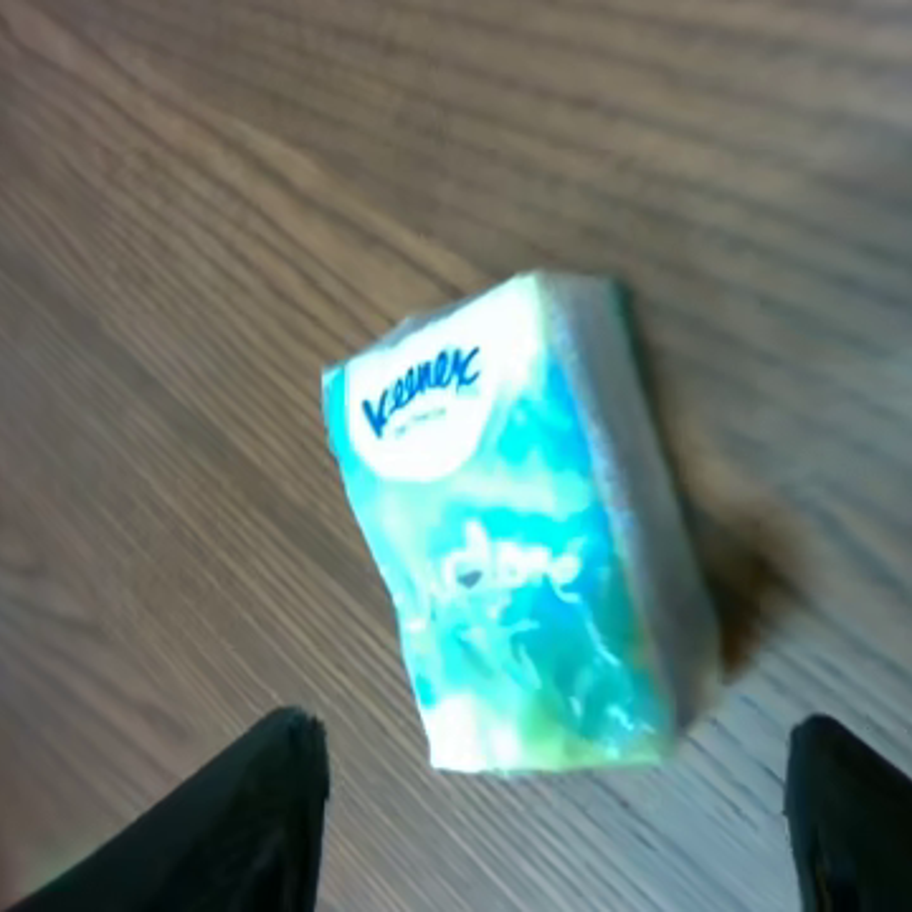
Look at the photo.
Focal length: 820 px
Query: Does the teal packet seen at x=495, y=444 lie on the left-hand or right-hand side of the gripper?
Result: Left
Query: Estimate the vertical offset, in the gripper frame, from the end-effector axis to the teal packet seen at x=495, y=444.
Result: Up by 2.1 cm
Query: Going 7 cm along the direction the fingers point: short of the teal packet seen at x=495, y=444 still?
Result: No
